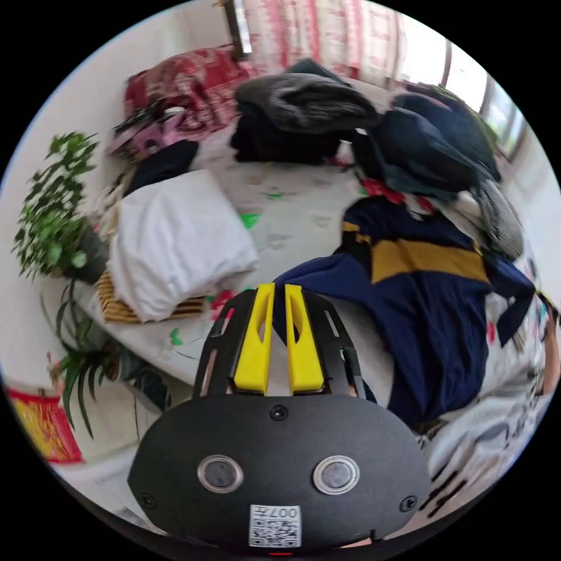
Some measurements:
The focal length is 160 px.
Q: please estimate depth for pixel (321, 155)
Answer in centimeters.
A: 36.2 cm
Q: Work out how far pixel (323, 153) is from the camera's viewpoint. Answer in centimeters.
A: 36.1 cm
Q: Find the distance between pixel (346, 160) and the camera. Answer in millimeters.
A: 378 mm
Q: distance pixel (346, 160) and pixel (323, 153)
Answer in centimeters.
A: 7.6 cm
